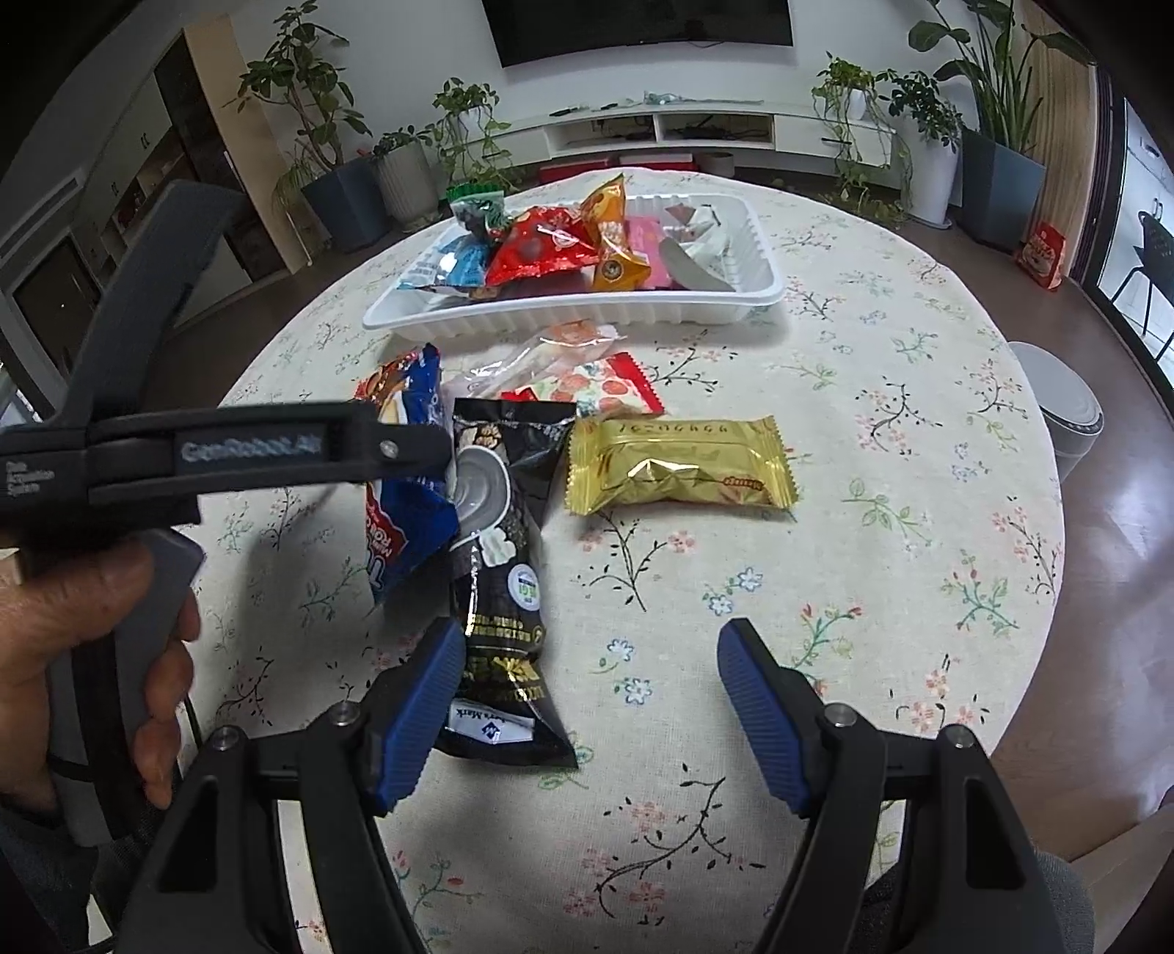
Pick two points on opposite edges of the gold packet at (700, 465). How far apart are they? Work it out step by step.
Actual size ≈ 8.4 cm
Opposite edges: (569, 466), (787, 465)
Size in pixels = √((787 − 569)² + (466 − 465)²) = 218 px
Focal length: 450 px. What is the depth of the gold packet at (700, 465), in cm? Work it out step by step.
Distance = focal length × actual size ÷ size in pixels = 450 × 8.4 ÷ 218 = 17.3 cm
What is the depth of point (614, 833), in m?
0.112
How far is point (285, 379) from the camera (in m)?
0.318
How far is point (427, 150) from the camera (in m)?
1.583
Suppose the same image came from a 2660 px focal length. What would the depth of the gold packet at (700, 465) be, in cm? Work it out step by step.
Distance = focal length × actual size ÷ size in pixels = 2660 × 8.4 ÷ 218 = 102.5 cm
